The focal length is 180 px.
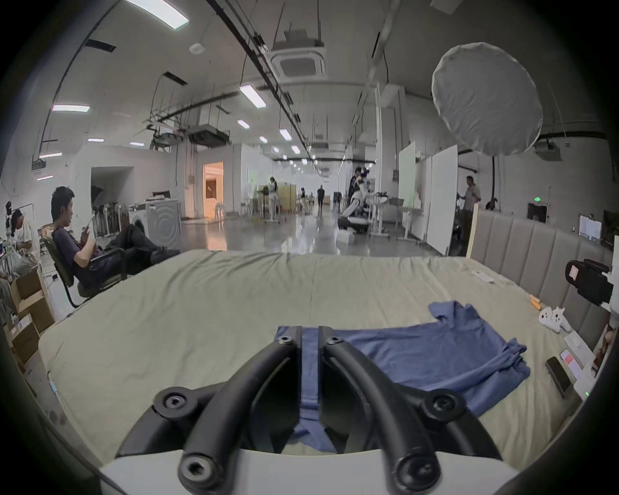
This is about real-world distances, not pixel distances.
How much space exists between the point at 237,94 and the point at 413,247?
219.18 inches

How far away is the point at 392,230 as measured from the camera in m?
4.56

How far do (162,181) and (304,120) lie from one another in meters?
6.31

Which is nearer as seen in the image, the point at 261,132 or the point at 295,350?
the point at 295,350

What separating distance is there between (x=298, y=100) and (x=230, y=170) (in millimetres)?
3822

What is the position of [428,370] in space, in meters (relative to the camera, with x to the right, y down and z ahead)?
(0.258, 0.264, 0.285)

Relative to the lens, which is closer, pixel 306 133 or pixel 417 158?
pixel 417 158

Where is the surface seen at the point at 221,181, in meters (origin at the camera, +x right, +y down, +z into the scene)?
(-3.514, -2.663, 6.523)

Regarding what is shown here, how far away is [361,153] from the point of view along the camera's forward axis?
21.664 ft

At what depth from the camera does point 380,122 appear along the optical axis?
4.93m

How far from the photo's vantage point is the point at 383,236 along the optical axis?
3.93 m

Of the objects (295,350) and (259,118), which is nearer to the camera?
(295,350)

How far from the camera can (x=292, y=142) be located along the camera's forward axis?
274.54 inches

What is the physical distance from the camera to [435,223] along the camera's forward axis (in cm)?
282.4

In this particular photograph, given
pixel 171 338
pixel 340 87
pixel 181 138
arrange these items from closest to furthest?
pixel 171 338, pixel 340 87, pixel 181 138

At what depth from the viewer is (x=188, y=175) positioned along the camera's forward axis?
5.94 metres

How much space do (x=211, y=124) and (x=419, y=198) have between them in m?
7.43

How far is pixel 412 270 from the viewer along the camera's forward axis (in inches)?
32.53

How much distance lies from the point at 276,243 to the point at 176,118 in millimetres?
6616

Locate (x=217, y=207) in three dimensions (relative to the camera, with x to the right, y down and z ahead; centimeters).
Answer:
(-328.6, -146.0, 592.1)

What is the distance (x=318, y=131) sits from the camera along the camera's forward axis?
6.85m

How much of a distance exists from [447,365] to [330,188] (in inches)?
286.00

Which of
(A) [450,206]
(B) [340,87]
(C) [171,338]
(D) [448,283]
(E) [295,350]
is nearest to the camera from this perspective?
(E) [295,350]
